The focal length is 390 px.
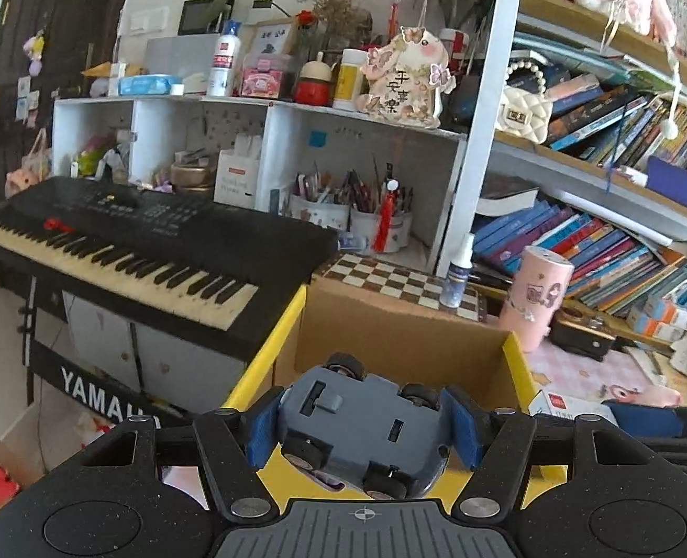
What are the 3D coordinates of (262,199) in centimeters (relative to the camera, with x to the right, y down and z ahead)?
(-18.1, -17.8, 84.9)

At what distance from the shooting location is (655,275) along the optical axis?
0.658m

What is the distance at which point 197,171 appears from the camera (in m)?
0.932

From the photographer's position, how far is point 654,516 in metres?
0.042

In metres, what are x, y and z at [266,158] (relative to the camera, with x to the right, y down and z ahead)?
(-0.167, -0.257, 0.798)

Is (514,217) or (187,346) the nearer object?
(514,217)

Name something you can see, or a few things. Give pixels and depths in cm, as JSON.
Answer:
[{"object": "grey toy car", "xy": [363, 435], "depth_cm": 11.5}, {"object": "open yellow cardboard box", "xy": [266, 357], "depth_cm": 30.4}, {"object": "black Yamaha keyboard", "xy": [119, 247], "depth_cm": 66.0}]

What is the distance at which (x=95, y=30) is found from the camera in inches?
40.13

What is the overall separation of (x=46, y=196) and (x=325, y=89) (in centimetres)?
77.4

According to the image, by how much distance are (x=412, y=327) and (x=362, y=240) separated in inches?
19.45

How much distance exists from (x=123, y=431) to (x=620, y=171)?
81.2cm

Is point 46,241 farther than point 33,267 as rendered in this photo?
Yes

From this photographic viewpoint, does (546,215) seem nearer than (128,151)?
Yes

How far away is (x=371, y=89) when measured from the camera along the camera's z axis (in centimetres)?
63.1

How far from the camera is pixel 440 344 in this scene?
0.414m

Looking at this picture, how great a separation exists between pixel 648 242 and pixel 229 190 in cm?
95.7

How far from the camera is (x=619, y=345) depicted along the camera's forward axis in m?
0.676

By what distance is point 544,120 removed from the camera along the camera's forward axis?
0.585 meters
